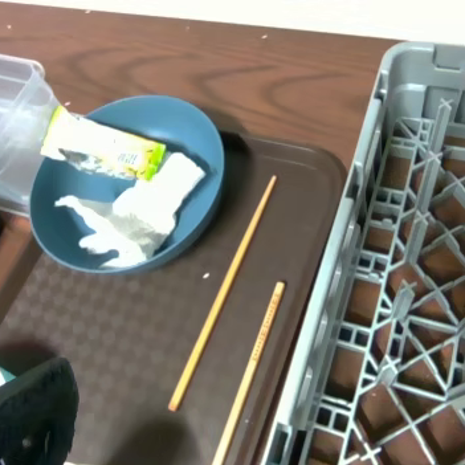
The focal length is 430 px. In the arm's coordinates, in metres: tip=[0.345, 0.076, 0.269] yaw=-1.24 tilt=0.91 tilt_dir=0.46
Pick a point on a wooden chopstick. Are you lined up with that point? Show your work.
Wooden chopstick: pixel (192, 363)
Spot straight below the gripper: (338, 438)
Gap right in the image ~ -0.123 m
Gap up in the image ~ 0.059 m
Image right, in the arm's axes = (cos(yaw), sin(yaw)) = (cos(-1.24), sin(-1.24)) = (0.325, -0.946)
Image up, in the arm's axes = (-sin(yaw), cos(yaw)) = (0.946, 0.325)
Move = gap right * image right + gap up * image up = -0.123 * (0.325, -0.946) + 0.059 * (0.946, 0.325) = (0.016, 0.136) m
Target = tip + move = (0.345, 0.076) + (0.016, 0.136) = (0.361, 0.212) m
Length of the move = sqrt(0.016**2 + 0.136**2) = 0.137 m
Lined up (within 0.02 m)? 0.137 >= 0.02, so no
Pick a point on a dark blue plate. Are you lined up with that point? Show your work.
Dark blue plate: pixel (159, 118)
Spot straight below the gripper: (338, 438)
Gap right in the image ~ -0.174 m
Gap up in the image ~ 0.309 m
Image right, in the arm's axes = (cos(yaw), sin(yaw)) = (cos(-1.24), sin(-1.24)) = (0.325, -0.946)
Image up, in the arm's axes = (-sin(yaw), cos(yaw)) = (0.946, 0.325)
Move = gap right * image right + gap up * image up = -0.174 * (0.325, -0.946) + 0.309 * (0.946, 0.325) = (0.236, 0.265) m
Target = tip + move = (0.345, 0.076) + (0.236, 0.265) = (0.581, 0.341) m
Length of the move = sqrt(0.236**2 + 0.265**2) = 0.355 m
Lined up (within 0.02 m)? 0.355 >= 0.02, so no
